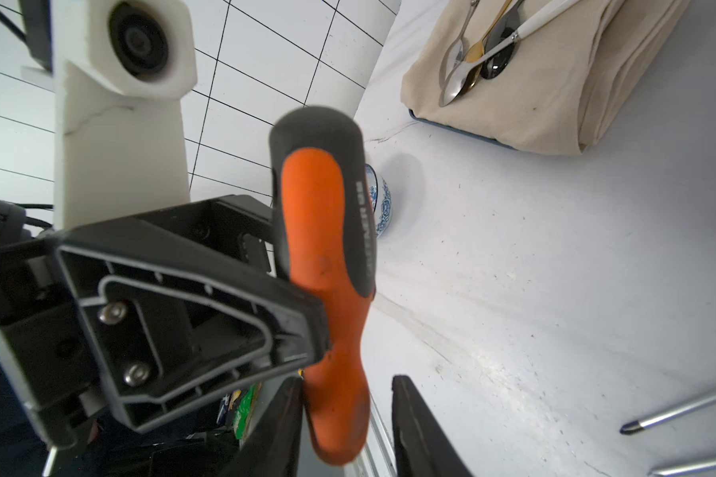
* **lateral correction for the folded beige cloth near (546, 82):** Right.
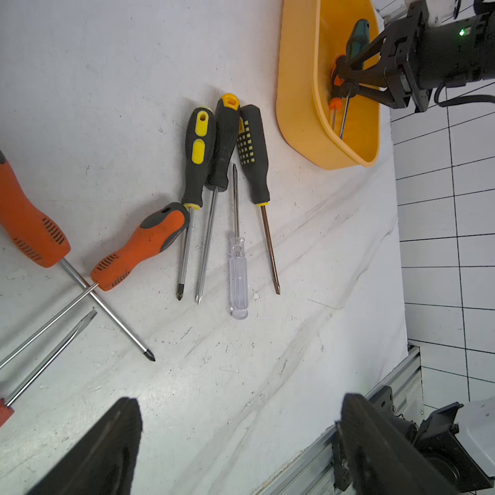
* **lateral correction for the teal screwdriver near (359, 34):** Right.
